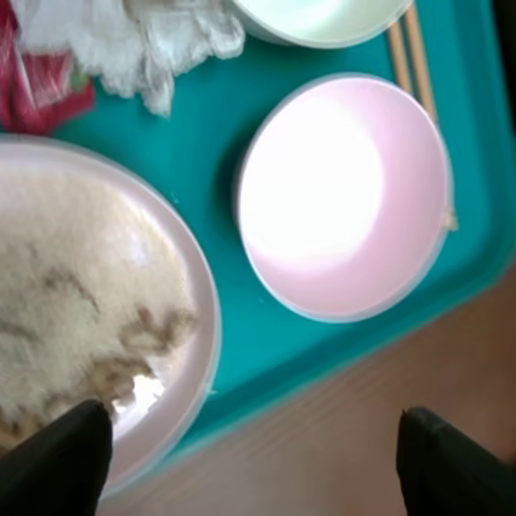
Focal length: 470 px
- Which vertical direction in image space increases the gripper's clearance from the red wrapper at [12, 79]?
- Down.
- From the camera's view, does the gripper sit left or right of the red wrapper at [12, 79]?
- Right.
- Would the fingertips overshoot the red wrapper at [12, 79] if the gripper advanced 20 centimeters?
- Yes.
